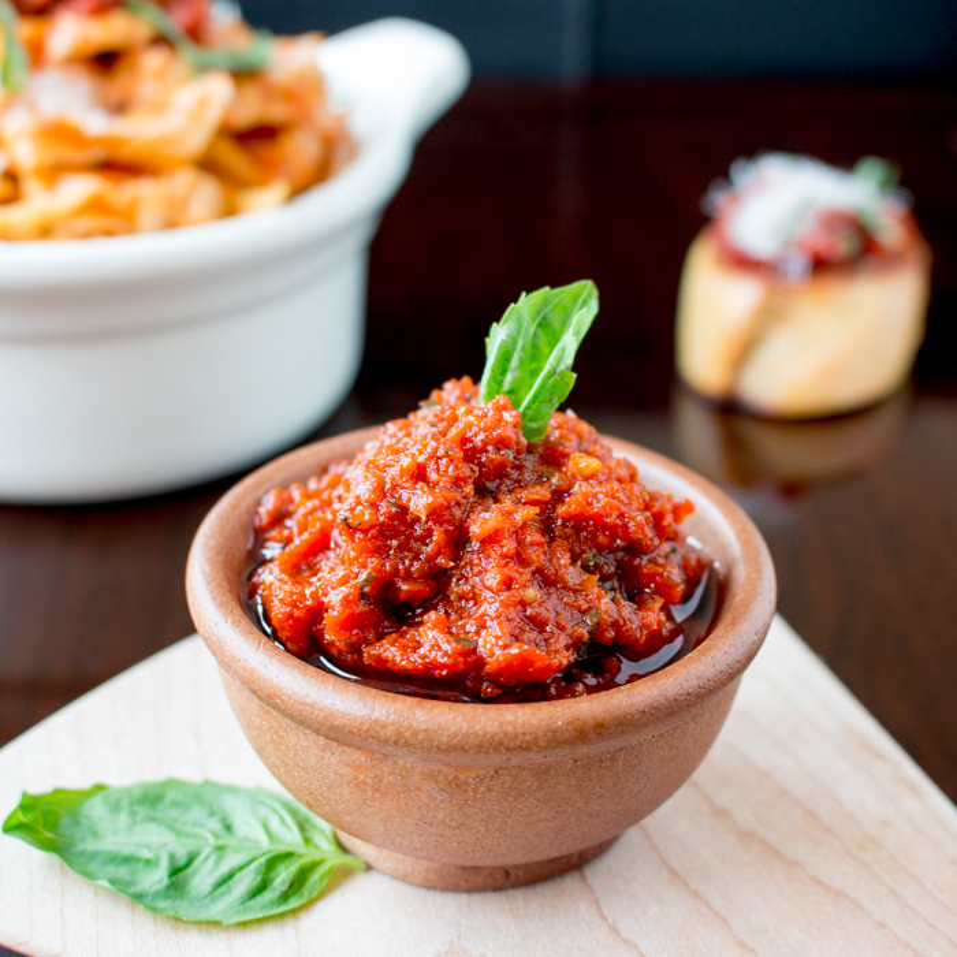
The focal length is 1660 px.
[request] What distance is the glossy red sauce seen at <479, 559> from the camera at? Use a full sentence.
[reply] Seen from the camera, the glossy red sauce seen at <479, 559> lies at a depth of 0.253 m.
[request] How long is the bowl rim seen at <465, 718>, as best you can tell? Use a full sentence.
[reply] Tip to tip, the bowl rim seen at <465, 718> measures about 0.082 m.
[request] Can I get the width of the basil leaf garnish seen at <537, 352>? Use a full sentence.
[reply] The width across the basil leaf garnish seen at <537, 352> works out to 0.015 m.
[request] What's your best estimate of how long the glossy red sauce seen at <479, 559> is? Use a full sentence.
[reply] Taking its longest dimension, the glossy red sauce seen at <479, 559> measures about 0.070 m.
